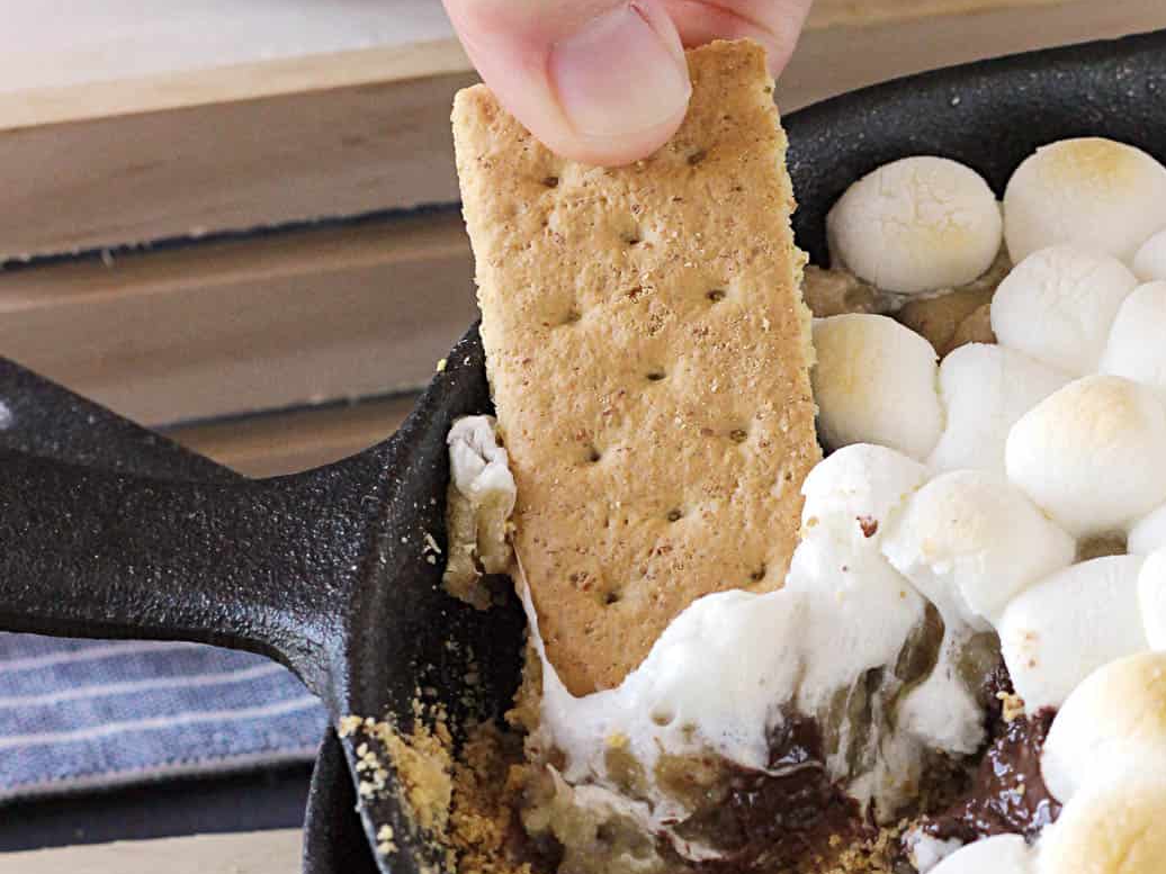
Give me the range from the camera to the graham cracker held by hand at [645, 362]. Tell me briefly. -> 31.8 centimeters.
The surface at [557, 21] vs the surface at [3, 203]: is the first one nearer the camera? (Y/N) -> Y
Let me know whether the surface at [454, 646] is farther from the camera than 21 centimeters. (Y/N) -> Y
Is the surface at [486, 523] more than 50 centimeters from where the picture was taken? (Y/N) -> N
